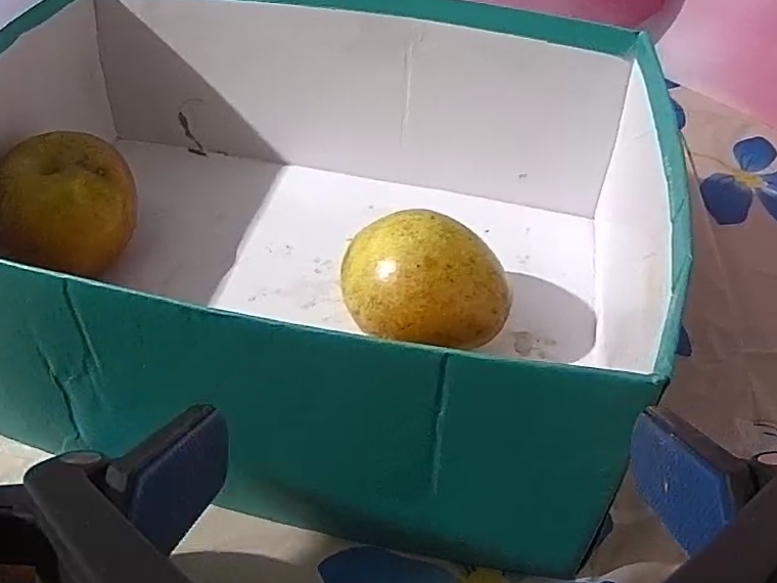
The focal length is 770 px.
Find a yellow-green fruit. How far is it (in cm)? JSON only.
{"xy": [418, 276], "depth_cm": 27.9}
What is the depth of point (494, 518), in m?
0.217
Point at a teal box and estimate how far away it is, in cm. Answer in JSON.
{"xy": [271, 115], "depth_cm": 38.9}
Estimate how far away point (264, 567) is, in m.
0.237
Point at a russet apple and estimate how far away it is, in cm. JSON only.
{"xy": [60, 207], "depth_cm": 29.7}
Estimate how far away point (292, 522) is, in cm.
24.8
